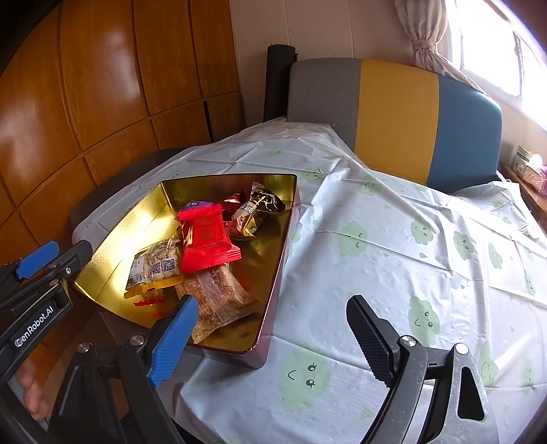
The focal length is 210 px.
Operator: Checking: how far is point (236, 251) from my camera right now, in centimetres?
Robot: I'd estimate 21.4 centimetres.
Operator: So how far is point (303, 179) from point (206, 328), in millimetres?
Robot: Roughly 333 millimetres in a straight line.
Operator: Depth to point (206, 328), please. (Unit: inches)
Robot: The depth is 7.0 inches.
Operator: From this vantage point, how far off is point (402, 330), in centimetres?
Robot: Roughly 17.5 centimetres.
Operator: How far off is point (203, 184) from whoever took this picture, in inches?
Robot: 14.5 inches from the camera.
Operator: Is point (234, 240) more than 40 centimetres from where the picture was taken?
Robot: No
